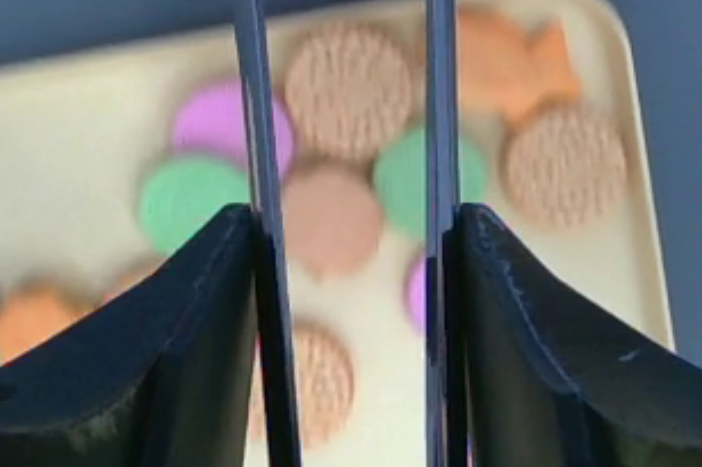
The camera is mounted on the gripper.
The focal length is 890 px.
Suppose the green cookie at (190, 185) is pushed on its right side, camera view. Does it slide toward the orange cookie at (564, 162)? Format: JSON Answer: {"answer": "no"}
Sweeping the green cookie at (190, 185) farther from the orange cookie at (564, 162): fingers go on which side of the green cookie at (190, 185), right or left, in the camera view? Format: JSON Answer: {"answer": "right"}
